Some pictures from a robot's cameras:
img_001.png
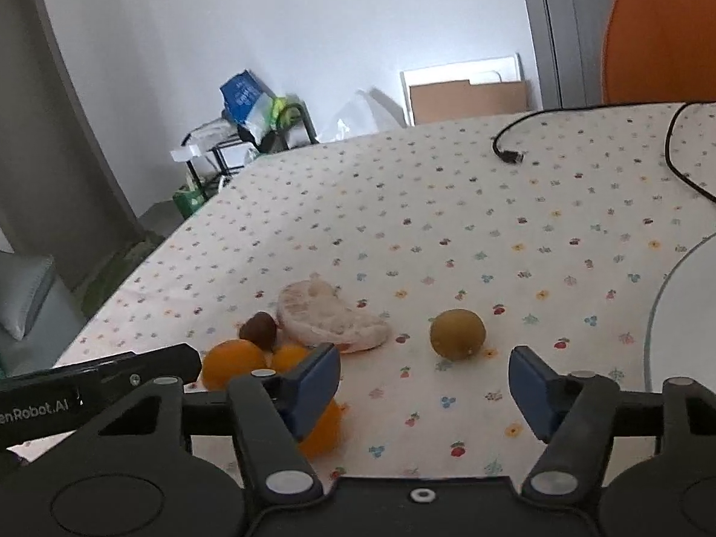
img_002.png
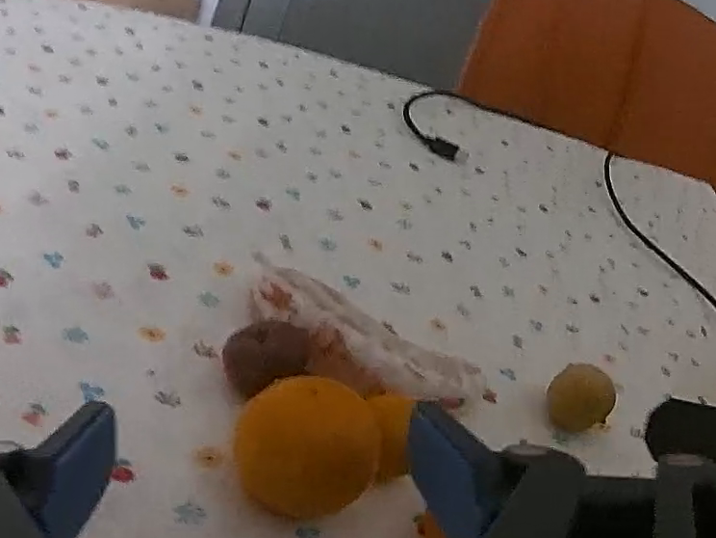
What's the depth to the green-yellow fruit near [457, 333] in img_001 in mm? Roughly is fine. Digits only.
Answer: 220
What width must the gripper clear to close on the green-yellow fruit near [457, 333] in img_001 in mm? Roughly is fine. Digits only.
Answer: 28
